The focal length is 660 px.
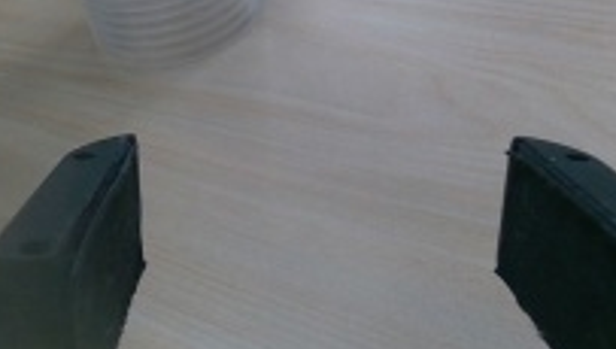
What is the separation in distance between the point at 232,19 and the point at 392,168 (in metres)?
0.09

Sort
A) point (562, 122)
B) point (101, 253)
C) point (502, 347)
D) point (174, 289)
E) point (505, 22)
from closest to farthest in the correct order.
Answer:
point (101, 253)
point (502, 347)
point (174, 289)
point (562, 122)
point (505, 22)

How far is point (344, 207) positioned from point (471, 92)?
0.06 meters

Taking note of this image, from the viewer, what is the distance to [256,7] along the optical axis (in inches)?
9.96

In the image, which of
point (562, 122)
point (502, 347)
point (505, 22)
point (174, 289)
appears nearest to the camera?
point (502, 347)

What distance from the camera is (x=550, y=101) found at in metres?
0.20

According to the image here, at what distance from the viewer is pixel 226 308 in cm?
16.8

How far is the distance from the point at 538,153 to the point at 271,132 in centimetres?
12.3

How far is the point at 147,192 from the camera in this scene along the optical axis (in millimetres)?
200

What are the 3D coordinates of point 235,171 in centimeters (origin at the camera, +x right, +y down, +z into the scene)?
(-2.2, -0.1, 20.0)

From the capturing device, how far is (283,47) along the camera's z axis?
0.24 m

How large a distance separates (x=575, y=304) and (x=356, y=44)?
0.16 meters

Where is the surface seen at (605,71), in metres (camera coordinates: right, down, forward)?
(0.090, -0.032, 0.206)

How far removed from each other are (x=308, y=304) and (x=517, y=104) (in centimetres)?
9.0

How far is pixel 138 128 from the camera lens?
22.0cm

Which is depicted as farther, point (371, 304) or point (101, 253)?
point (371, 304)

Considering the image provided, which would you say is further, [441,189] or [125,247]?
[441,189]

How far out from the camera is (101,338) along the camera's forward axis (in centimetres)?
8.1

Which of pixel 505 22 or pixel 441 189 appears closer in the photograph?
pixel 441 189

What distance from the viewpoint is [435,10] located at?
0.24 meters

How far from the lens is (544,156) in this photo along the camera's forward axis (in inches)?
3.73

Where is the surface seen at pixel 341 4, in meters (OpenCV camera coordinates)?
(0.012, -0.065, 0.252)

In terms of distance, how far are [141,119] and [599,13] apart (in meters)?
0.16
